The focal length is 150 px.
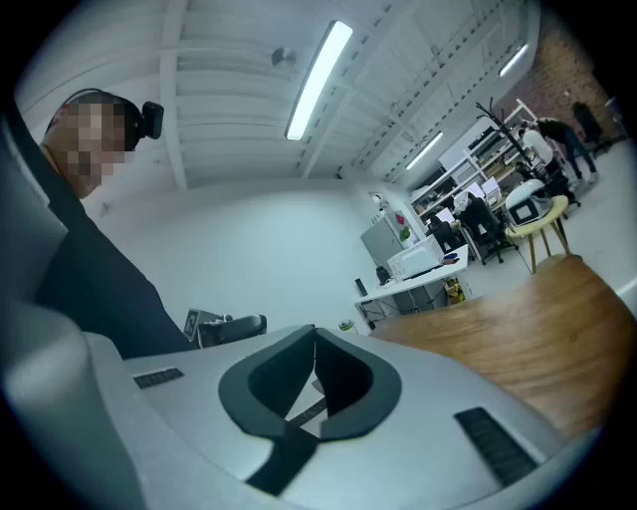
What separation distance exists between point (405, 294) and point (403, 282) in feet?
2.060

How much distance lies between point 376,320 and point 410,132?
3.381 m

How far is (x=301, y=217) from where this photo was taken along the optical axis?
1903 millimetres

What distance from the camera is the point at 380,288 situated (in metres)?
1.629

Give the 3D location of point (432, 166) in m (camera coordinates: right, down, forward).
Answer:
(3.687, -2.752, 3.672)

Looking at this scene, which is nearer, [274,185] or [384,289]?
[384,289]

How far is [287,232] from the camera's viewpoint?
5.653 feet

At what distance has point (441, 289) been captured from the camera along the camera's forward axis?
1.698 m

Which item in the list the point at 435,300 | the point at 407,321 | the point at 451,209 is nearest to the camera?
the point at 407,321

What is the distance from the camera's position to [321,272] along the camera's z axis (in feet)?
5.533

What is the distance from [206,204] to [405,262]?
85.59 inches

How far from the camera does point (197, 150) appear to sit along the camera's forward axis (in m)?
1.222

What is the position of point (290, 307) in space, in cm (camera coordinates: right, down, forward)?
(-24.7, 51.2, 138.1)

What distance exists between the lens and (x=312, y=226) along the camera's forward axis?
6.261 ft

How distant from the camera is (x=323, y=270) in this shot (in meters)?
1.707

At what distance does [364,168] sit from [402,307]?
8.988 ft

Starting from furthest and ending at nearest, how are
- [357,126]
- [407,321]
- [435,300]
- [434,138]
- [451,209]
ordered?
[451,209]
[434,138]
[357,126]
[435,300]
[407,321]

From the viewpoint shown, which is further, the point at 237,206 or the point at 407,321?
the point at 237,206

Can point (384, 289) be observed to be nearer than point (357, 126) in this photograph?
Yes

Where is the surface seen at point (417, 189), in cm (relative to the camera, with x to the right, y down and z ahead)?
(343.5, -216.4, 430.9)

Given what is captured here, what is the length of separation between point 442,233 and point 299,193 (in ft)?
8.679

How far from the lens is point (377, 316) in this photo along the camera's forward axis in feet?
5.418

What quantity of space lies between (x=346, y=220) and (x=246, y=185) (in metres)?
1.507
